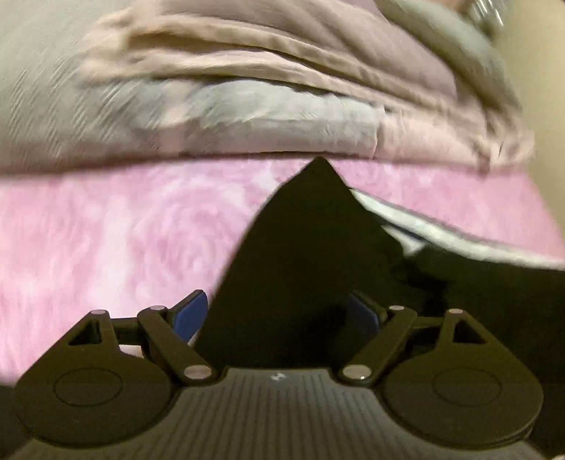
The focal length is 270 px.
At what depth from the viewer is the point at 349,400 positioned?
0.05m

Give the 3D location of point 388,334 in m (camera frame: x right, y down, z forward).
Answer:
(0.034, 0.033, 0.078)

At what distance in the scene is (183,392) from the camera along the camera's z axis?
0.05 metres

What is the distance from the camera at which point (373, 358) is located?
0.07m

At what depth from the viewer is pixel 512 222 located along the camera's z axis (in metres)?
0.39

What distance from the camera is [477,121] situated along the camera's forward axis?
1.076 feet

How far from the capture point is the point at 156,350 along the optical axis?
71 mm

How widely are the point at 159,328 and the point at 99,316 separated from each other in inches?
1.03

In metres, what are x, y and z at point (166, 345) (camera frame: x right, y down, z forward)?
(-0.035, 0.035, 0.073)

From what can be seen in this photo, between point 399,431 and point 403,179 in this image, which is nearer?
point 399,431

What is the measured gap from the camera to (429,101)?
1.054ft

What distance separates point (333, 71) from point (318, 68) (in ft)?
0.07

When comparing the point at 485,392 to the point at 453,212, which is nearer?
the point at 485,392

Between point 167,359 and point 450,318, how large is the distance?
9.5 centimetres

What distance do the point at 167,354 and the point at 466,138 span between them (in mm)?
457

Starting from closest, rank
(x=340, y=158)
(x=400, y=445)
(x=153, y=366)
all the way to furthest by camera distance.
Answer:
1. (x=400, y=445)
2. (x=153, y=366)
3. (x=340, y=158)

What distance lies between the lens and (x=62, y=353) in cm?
5.5

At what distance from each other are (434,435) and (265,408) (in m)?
0.04

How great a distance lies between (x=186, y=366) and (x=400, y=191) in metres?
0.30

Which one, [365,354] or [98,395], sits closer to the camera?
[98,395]

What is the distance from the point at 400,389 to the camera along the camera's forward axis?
52mm

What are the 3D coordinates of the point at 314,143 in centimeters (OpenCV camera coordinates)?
(3.5, -9.5, 28.9)

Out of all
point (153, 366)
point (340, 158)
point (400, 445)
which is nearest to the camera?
point (400, 445)
